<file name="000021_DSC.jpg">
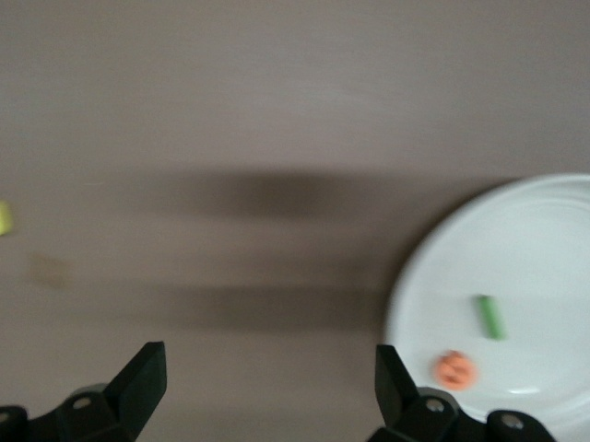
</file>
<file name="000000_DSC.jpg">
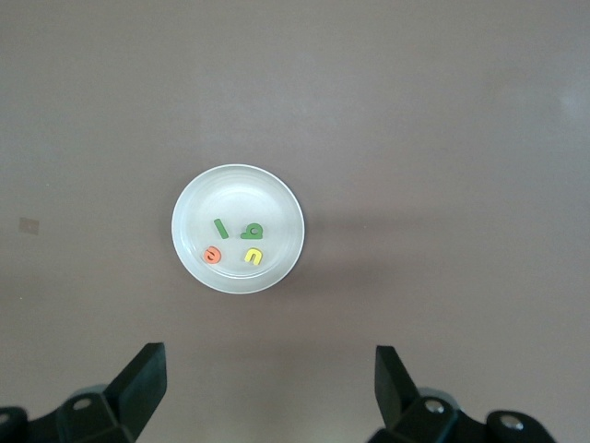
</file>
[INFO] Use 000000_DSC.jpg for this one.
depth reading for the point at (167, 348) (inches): 23.2
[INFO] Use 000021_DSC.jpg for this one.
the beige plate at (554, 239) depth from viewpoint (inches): 8.9
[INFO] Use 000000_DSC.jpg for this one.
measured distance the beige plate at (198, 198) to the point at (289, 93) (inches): 8.1
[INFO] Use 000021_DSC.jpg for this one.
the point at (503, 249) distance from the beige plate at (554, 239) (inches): 1.3
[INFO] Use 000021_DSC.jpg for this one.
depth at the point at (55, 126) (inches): 8.9
